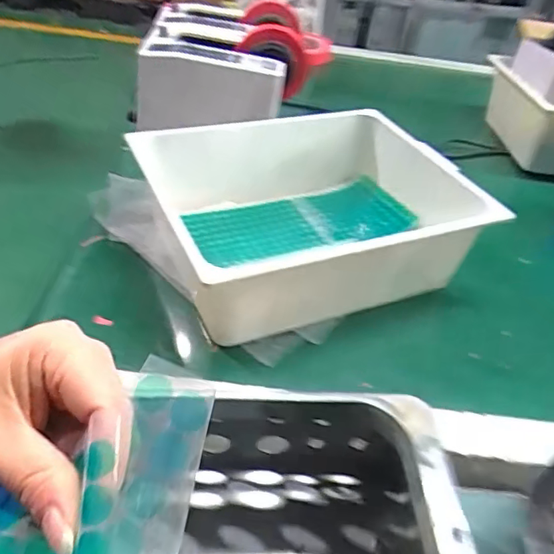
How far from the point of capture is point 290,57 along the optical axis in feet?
2.85

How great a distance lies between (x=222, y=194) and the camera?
0.75 metres

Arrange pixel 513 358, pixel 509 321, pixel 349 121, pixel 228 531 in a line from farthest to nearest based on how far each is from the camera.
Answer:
pixel 349 121 → pixel 509 321 → pixel 513 358 → pixel 228 531

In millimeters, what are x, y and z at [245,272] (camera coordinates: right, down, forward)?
(-27, -4, 457)

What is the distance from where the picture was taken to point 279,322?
21.50 inches

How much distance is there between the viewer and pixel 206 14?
0.92 metres

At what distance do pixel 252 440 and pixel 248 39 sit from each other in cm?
66.7

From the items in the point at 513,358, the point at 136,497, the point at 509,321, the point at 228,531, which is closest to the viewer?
the point at 136,497

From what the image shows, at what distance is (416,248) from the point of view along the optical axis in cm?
54.0

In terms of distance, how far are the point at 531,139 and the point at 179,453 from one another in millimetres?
943

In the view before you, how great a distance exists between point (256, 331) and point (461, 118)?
38.15 inches

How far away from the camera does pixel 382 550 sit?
16.34 inches

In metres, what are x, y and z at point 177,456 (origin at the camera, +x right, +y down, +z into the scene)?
(-0.036, 0.064, 0.188)

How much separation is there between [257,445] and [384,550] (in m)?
0.13

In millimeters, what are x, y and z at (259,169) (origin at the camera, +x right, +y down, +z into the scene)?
(-25, -150, 738)

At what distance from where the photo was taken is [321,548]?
1.353ft

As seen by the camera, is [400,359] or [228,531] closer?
[228,531]

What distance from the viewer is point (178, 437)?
0.19m

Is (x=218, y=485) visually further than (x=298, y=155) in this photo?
No

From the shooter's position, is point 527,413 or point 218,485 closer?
point 218,485

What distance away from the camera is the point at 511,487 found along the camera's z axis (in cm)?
47.6

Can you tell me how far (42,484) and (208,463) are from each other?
0.29 metres

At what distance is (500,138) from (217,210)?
590 mm
